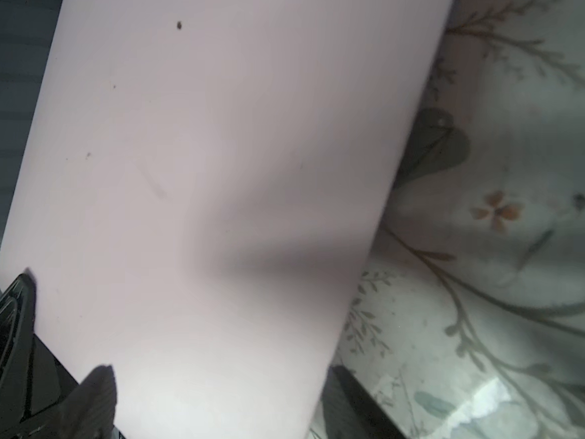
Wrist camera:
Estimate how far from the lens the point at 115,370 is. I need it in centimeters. Roughly 14.0 cm
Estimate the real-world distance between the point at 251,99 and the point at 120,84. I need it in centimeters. Roughly 8.5 cm
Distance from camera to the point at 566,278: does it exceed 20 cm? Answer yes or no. No
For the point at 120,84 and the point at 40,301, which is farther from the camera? The point at 40,301
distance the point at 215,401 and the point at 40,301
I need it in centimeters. Roughly 13.7 cm
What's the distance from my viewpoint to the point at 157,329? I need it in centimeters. Roughly 12.9 cm
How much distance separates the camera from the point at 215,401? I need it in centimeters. Roughly 11.5 cm
